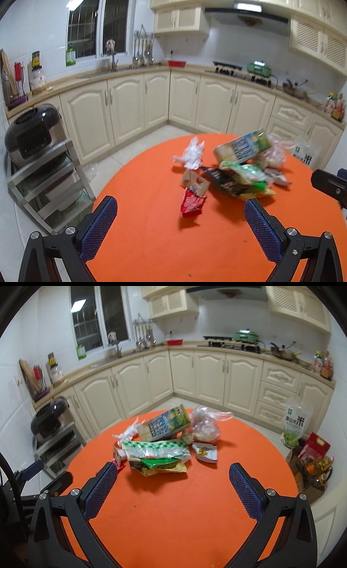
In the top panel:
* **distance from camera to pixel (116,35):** 1.67 meters
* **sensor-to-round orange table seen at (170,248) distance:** 0.20 meters
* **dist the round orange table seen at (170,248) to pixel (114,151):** 1.59 meters
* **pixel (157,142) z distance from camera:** 1.82 meters
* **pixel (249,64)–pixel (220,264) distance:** 1.74 meters
